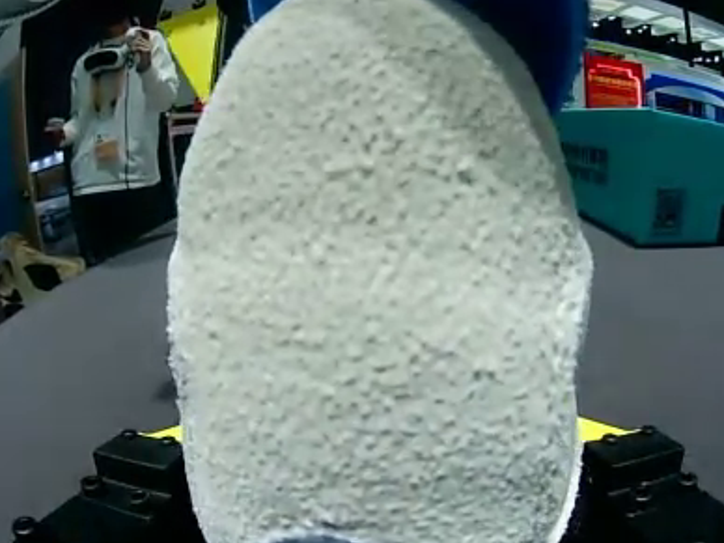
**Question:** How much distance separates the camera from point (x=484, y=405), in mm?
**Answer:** About 45 mm

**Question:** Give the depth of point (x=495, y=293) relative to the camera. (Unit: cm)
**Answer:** About 4.7 cm

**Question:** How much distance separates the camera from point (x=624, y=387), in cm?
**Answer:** About 14.9 cm

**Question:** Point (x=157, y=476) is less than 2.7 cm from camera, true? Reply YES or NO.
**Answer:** NO

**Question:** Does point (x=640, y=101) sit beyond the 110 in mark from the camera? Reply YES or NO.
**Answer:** YES

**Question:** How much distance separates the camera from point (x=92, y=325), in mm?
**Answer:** About 252 mm

